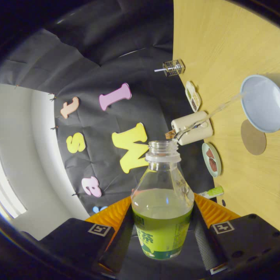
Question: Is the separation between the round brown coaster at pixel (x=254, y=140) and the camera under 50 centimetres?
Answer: Yes

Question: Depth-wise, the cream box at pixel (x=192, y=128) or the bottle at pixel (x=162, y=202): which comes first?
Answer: The bottle

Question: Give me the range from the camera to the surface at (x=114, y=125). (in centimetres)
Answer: 96.1 centimetres

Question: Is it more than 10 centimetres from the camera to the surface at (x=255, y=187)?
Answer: Yes

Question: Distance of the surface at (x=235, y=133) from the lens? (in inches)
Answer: 14.0 inches

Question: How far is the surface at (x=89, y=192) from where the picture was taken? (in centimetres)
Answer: 109.2 centimetres

